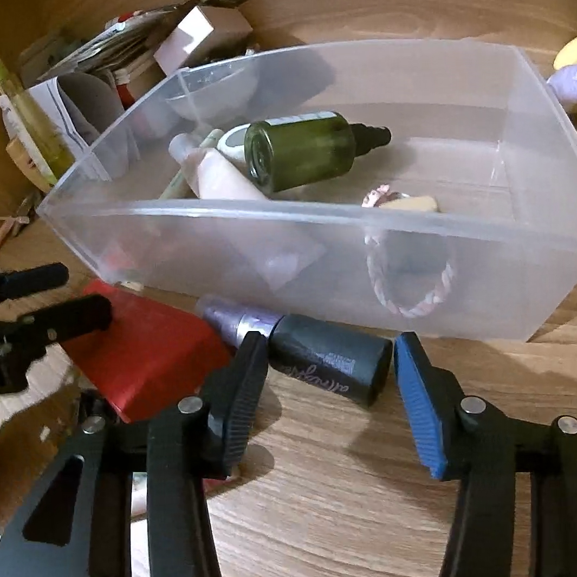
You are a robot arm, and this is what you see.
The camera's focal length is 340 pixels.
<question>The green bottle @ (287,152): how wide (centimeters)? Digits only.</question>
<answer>3.9</answer>
